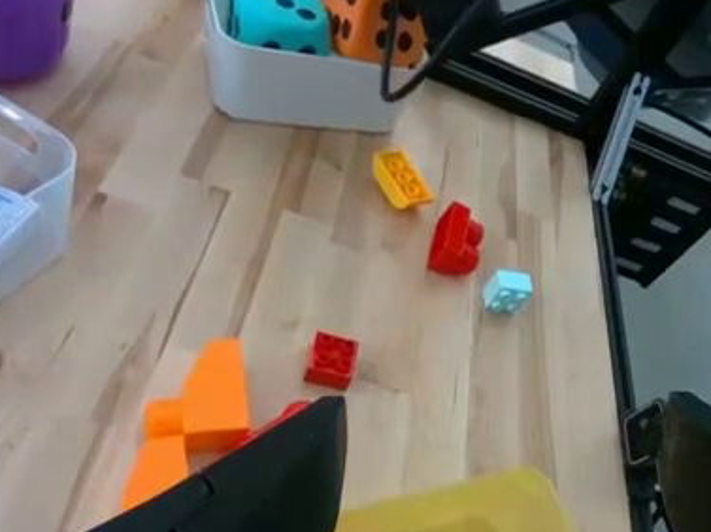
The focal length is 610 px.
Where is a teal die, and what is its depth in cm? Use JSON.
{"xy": [274, 14], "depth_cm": 51.2}
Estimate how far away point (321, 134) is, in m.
0.58
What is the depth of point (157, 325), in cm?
41.2
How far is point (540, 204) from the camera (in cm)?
65.7
